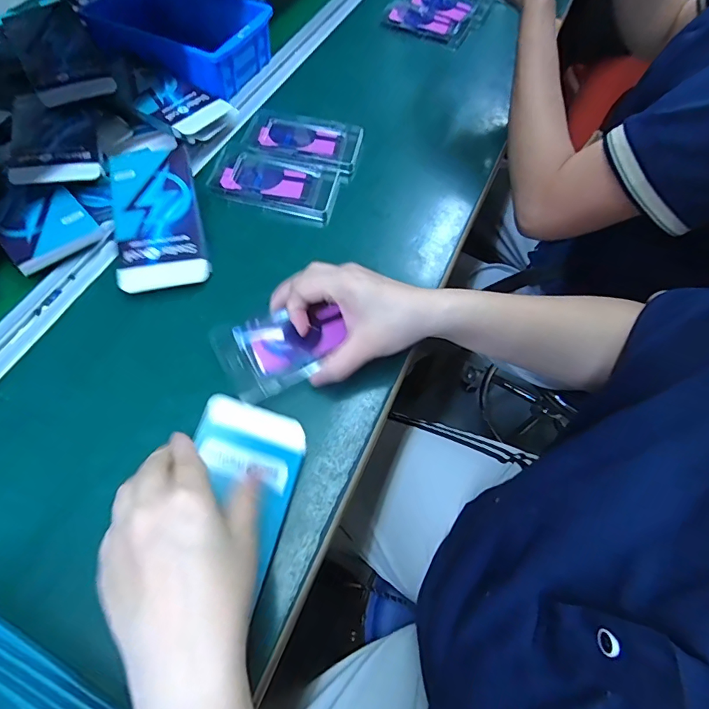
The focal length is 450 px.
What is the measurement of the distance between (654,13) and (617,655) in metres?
0.808

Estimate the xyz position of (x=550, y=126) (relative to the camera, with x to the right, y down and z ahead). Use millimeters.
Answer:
(186, -216, 428)

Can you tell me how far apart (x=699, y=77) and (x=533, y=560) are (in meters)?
0.381

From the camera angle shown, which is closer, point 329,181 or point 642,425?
point 642,425

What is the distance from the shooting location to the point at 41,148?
1.425ft

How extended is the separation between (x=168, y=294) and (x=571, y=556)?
0.366 m

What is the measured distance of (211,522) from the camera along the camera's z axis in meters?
0.244

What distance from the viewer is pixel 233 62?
0.535 metres

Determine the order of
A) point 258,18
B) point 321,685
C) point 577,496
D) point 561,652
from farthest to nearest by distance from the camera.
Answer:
1. point 258,18
2. point 321,685
3. point 577,496
4. point 561,652

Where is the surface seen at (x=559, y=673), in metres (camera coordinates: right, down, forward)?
(0.104, 0.162, 0.230)

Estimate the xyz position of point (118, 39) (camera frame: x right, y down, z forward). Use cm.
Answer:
(-27.4, -36.6, 52.5)

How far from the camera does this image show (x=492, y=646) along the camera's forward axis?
273 mm

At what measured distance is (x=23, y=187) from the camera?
1.373 feet

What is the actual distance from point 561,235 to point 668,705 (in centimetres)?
39.2

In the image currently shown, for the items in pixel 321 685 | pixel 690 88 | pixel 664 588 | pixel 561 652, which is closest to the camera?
pixel 664 588

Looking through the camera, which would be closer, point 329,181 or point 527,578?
point 527,578

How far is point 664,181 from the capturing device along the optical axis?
0.367 meters

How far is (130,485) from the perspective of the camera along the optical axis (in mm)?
274

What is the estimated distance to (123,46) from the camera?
526 millimetres

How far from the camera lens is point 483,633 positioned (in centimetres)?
28.6

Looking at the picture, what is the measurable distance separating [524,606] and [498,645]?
0.029 metres

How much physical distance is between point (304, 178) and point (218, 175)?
0.090m

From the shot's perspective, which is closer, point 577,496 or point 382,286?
point 577,496
